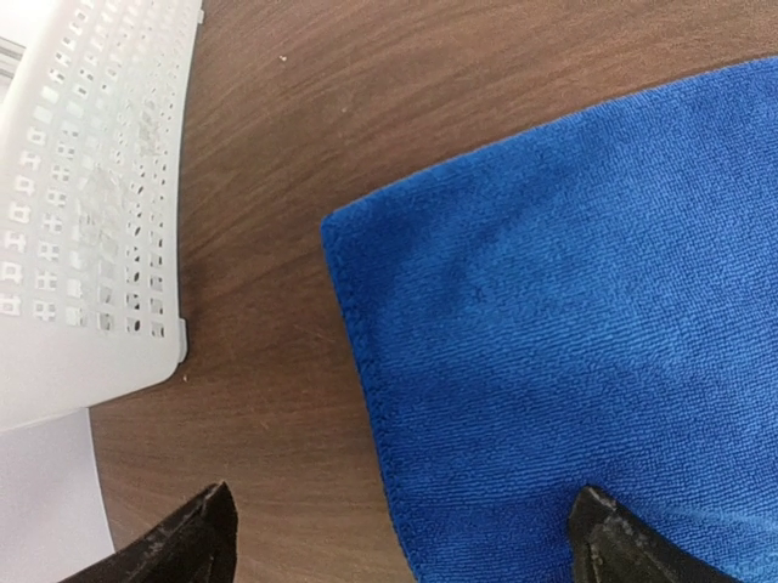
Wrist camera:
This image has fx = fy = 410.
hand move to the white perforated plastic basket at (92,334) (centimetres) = 11.4 left, 2.7 up, 4.1 forward
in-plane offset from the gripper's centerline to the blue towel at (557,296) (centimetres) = 4.0 right, 4.6 up
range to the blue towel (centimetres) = 10.1
